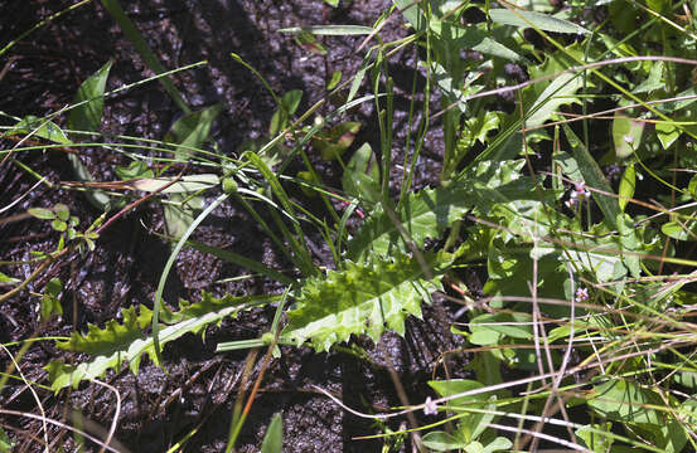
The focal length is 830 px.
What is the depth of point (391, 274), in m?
0.52
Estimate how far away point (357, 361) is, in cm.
56.3
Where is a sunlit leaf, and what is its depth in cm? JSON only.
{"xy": [363, 298], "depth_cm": 51.7}
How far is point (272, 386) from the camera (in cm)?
56.0
